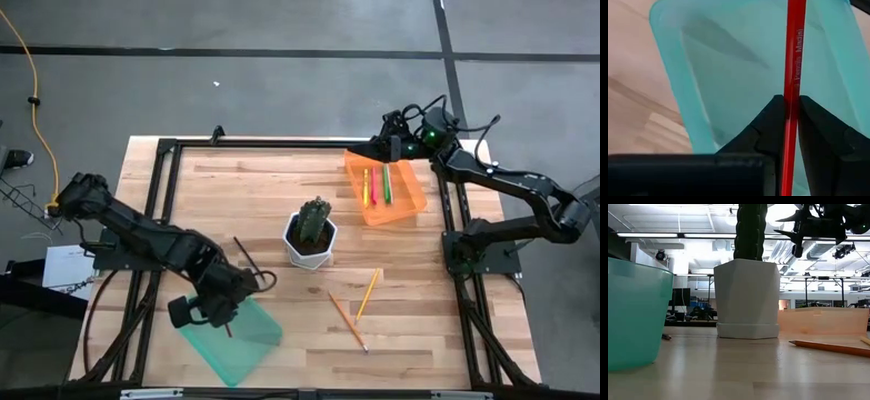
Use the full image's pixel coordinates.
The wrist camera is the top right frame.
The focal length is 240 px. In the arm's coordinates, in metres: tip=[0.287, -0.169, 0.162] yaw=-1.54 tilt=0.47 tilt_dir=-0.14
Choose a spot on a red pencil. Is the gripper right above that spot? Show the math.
Red pencil: pixel (793, 42)
Going straight down, the gripper lands at: (770, 98)
Error right in the picture ≈ -0.003 m
Error up in the picture ≈ 0.027 m
Picture right, in the arm's axes = (cos(yaw), sin(yaw)) = (cos(-1.54), sin(-1.54)) = (0.031, -1.000)
Picture up, in the arm's axes = (-sin(yaw), cos(yaw)) = (1.000, 0.031)
Move = error right × picture right + error up × picture up = -0.003 × (0.031, -1.000) + 0.027 × (1.000, 0.031) = (0.027, 0.004) m
Goal = tip + move = (0.287, -0.169) + (0.027, 0.004) = (0.314, -0.165) m
Length of the move = √(0.027² + 0.004²) = 0.027 m
Lined up (within 0.02 m)? 0.027 ≥ 0.02, so no
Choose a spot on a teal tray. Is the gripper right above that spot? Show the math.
Teal tray: pixel (750, 57)
Going straight down, the gripper lands at: (770, 98)
Error right in the picture ≈ -0.025 m
Error up in the picture ≈ 0.049 m
Picture right, in the arm's axes = (cos(yaw), sin(yaw)) = (cos(-1.54), sin(-1.54)) = (0.031, -1.000)
Picture up, in the arm's axes = (-sin(yaw), cos(yaw)) = (1.000, 0.031)
Move = error right × picture right + error up × picture up = -0.025 × (0.031, -1.000) + 0.049 × (1.000, 0.031) = (0.048, 0.027) m
Goal = tip + move = (0.287, -0.169) + (0.048, 0.027) = (0.335, -0.142) m
Length of the move = √(0.048² + 0.027²) = 0.055 m
Lined up (within 0.02 m)? 0.055 ≥ 0.02, so no
